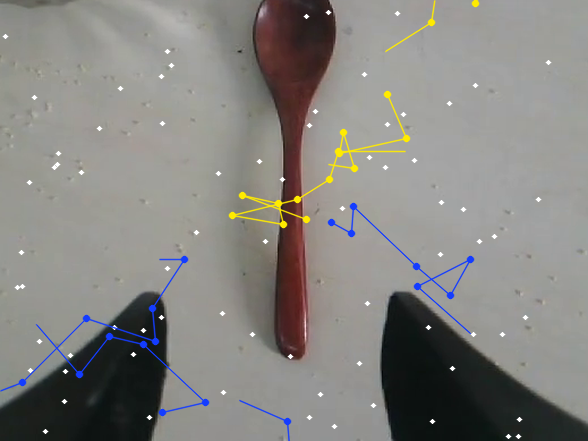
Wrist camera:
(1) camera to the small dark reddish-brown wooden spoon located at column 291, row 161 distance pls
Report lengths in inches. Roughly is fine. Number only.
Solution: 11
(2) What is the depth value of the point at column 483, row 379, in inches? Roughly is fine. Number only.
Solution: 3
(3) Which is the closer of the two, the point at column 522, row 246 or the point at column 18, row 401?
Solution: point at column 18, row 401
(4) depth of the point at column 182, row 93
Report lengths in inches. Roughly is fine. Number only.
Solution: 11
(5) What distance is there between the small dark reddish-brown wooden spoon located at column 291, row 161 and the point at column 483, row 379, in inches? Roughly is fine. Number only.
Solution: 8
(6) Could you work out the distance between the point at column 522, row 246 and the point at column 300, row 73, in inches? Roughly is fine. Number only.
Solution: 5
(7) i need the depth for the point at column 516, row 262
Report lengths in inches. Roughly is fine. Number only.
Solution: 10
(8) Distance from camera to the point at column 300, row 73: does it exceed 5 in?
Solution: Yep.
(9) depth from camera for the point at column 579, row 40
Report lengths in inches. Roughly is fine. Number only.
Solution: 11
